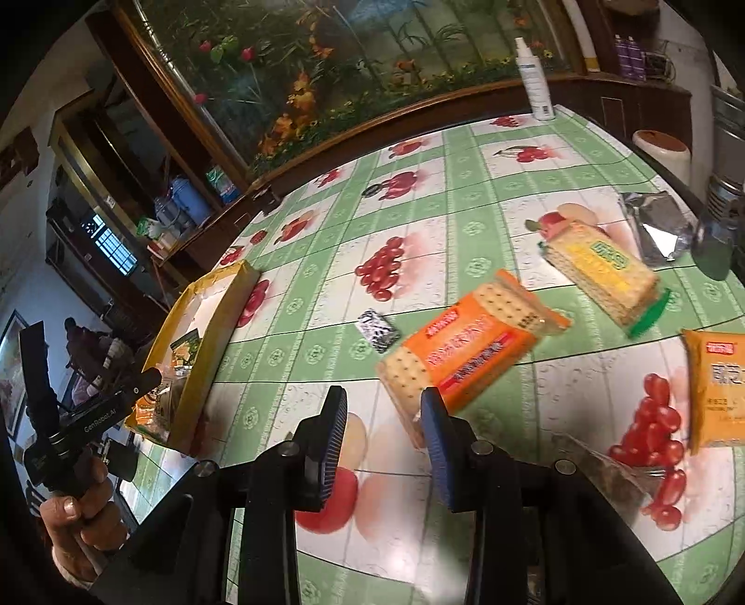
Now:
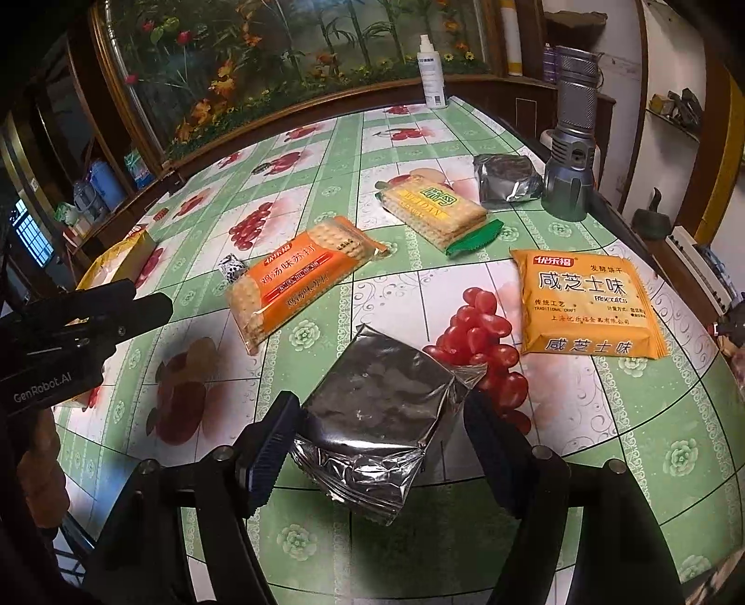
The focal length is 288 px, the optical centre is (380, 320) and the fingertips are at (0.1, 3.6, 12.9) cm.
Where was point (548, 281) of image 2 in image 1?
[717, 375]
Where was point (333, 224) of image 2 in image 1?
[502, 285]
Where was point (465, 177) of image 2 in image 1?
[616, 219]
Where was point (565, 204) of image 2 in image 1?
[716, 262]
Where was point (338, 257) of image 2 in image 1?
[522, 337]
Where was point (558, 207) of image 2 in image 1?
[708, 264]
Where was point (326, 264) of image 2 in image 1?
[511, 346]
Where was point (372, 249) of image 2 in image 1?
[553, 324]
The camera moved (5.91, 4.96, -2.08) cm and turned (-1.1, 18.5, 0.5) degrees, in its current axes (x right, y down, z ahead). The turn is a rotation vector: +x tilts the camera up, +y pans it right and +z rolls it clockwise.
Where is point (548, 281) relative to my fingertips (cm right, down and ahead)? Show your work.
Match in image 1: (717, 375)
Lens distortion: too large to triangulate
Estimated depth ~ 14.5 cm
Right of the camera ~ 9.7 cm
Down from the camera ~ -2.3 cm
From the fingertips = (right, down, depth) - fingertips = (9.7, -2.3, 14.5) - (0.1, 3.6, 12.9) = (9.6, -5.9, 1.6) cm
Would closing now pinch that exact spot? no
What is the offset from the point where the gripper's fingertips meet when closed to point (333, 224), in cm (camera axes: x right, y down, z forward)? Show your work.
Match in image 1: (502, 285)
Lens distortion: too large to triangulate
Estimated depth ~ 22.0 cm
Right of the camera ~ -3.8 cm
Down from the camera ~ -7.7 cm
From the fingertips = (right, down, depth) - fingertips = (-3.8, -7.7, 22.0) - (0.1, 3.6, 12.9) = (-3.9, -11.3, 9.1) cm
Would closing now pinch that exact spot? no
